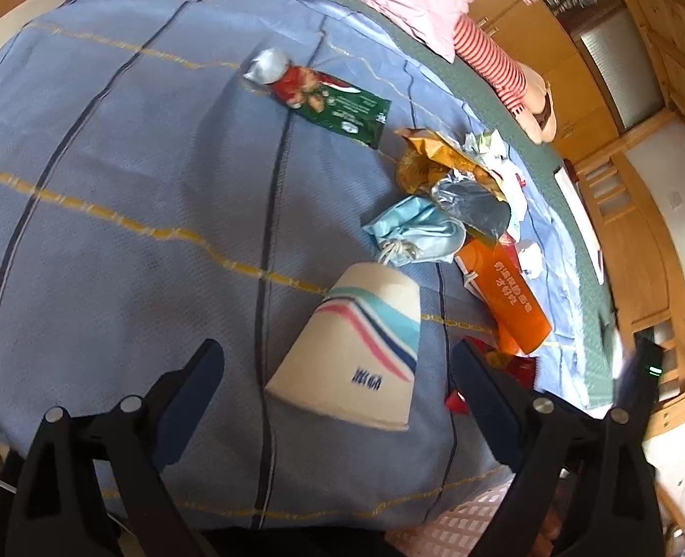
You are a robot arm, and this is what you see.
Q: Tell me how far into the scene the blue sheet at 124,198 sits, measured from the camera.
A: Approx. 13.8 centimeters
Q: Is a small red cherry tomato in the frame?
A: No
Q: Can you see a paper cup?
A: Yes
Q: Is the spot at 515,407 nearer to the camera than the spot at 159,291, or the other way round?
A: The spot at 515,407
